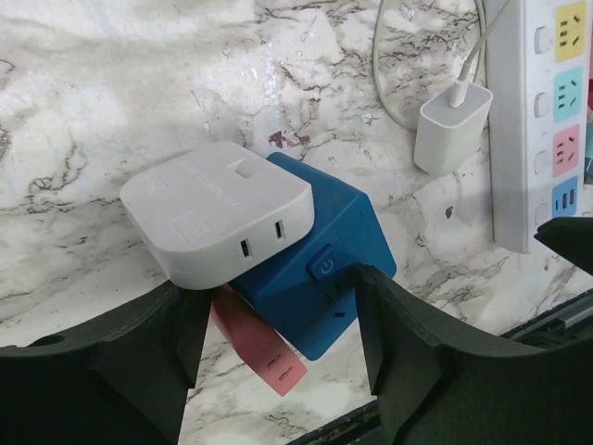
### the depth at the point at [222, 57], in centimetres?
17.8 centimetres

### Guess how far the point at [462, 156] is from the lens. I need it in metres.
0.231 metres

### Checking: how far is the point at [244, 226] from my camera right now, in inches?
4.3 inches

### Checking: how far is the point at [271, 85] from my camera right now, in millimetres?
193 millimetres

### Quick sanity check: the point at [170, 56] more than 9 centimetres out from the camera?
yes

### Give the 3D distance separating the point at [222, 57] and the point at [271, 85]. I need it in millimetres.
28 millimetres

